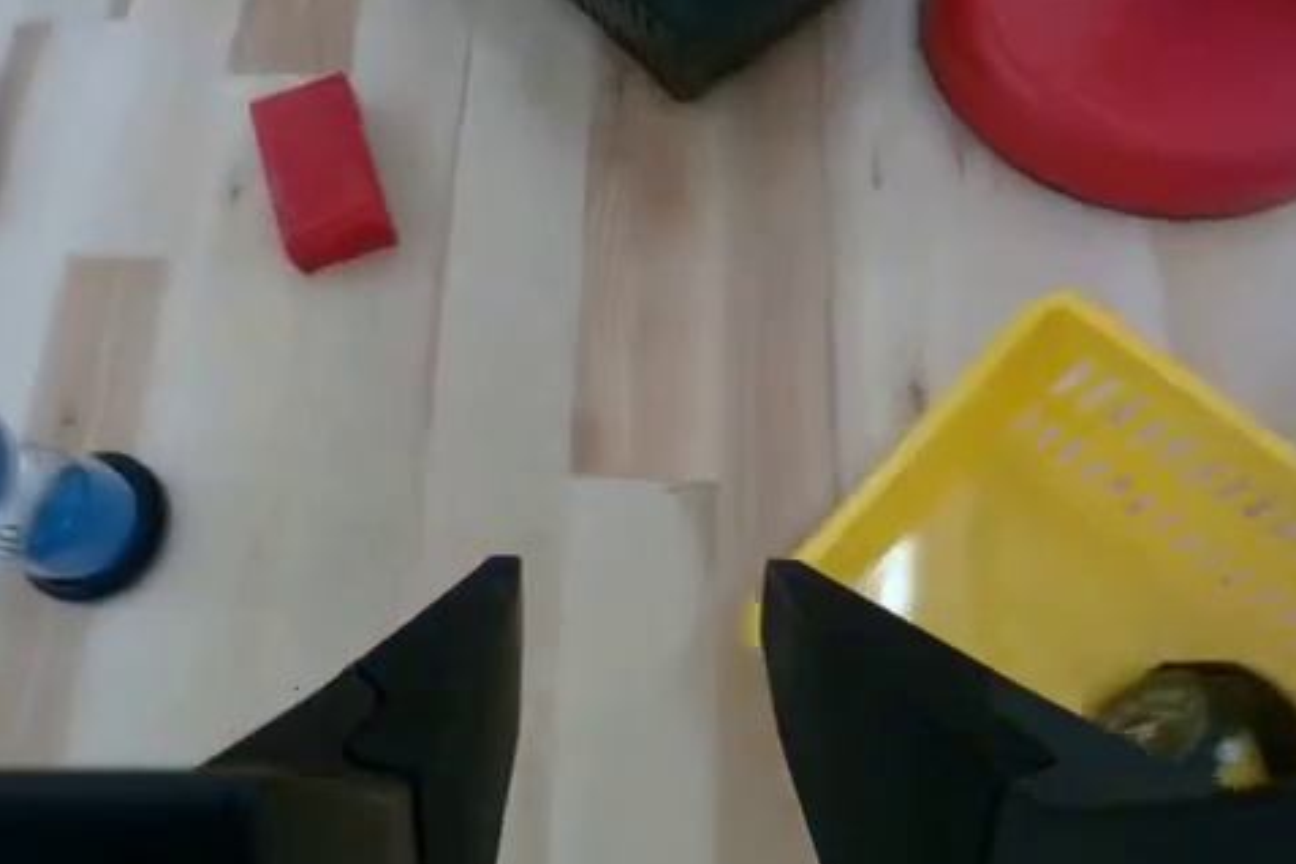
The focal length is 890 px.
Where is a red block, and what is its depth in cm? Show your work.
Location: (321, 172)
Edge pixels: (270, 188), (370, 160)
Apparent span = √((370 - 270)² + (188 - 160)²) = 104 px
True span ≈ 3.3 cm
Depth = focal length × true span / apparent span = 890 × 3.3 / 104 = 28.2 cm
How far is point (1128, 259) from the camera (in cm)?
26.9
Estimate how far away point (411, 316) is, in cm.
28.4
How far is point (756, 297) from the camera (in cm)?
27.6
